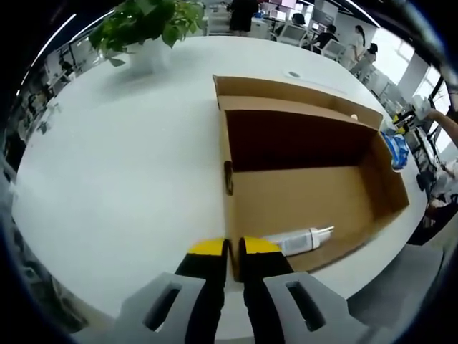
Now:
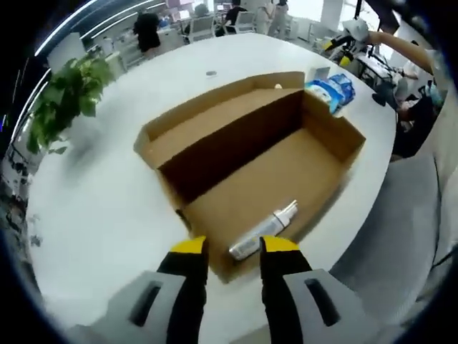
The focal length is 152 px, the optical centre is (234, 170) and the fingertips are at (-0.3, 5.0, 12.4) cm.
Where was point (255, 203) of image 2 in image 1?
[293, 209]
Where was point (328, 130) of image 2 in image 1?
[380, 181]
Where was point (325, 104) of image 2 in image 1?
[390, 154]
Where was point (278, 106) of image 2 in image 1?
[352, 130]
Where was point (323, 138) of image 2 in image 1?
[370, 186]
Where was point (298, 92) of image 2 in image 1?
[372, 129]
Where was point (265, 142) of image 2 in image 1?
[324, 158]
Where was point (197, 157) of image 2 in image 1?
[266, 127]
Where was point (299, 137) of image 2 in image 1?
[351, 173]
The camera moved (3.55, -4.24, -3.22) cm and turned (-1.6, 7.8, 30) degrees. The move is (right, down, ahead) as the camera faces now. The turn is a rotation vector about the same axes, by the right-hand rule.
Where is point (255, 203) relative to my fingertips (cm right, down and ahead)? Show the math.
Match in image 1: (293, 209)
Lens distortion: small
Corrected for the turn = (293, 209) rotated by (1.6, -7.8, -30) degrees = (281, 175)
Parallax in y = 175 - 203 = -28 px
Pixels from centre = 175 - 170 = 5 px
Depth = (focal length × move down - pixels from centre × move ahead) / parallax = (152 × (-4.24) - 5 × (-3.22)) / (-28) = (-644.48 - (-16.1)) / (-28) = -628.38 / (-28) = 22.4 cm
Right of the camera = (x - centre x) × depth / focal length = (255 - 234) × 22.4 / 152 = 3.1 cm
Down from the camera = (y - centre y) × depth / focal length = (203 - 170) × 22.4 / 152 = 4.9 cm
Offset = (right, down, depth) - fingertips = (3.1, 4.9, 22.4) - (-0.3, 5.0, 12.4) = (3.4, -0.1, 10.0) cm
Between the fingers? no
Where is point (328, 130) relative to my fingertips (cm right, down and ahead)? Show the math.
Match in image 1: (380, 181)
Lens distortion: too large to triangulate
Estimated depth ≈ 24.7 cm
Right of the camera ≈ 18.4 cm
Down from the camera ≈ -7.8 cm
Offset = (right, down, depth) - fingertips = (18.4, -7.8, 24.7) - (-0.3, 5.0, 12.4) = (18.7, -12.8, 12.3) cm
Between the fingers? no
